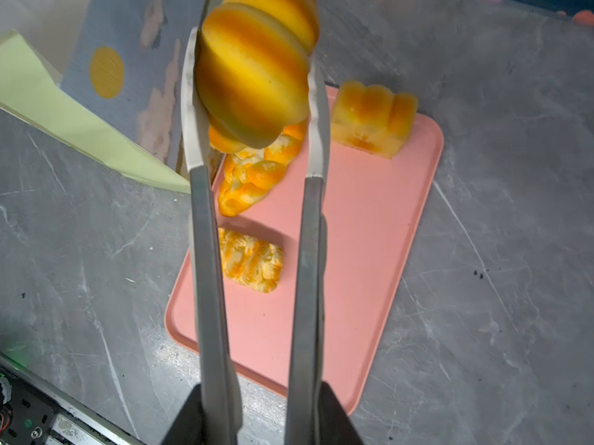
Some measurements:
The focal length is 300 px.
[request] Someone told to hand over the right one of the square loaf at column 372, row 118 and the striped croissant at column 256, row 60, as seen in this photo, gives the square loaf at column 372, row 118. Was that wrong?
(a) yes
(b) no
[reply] (b)
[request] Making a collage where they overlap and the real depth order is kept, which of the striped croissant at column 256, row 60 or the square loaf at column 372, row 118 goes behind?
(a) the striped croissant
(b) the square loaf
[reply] (b)
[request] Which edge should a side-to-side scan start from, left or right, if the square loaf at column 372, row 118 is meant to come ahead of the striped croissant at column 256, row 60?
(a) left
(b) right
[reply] (b)
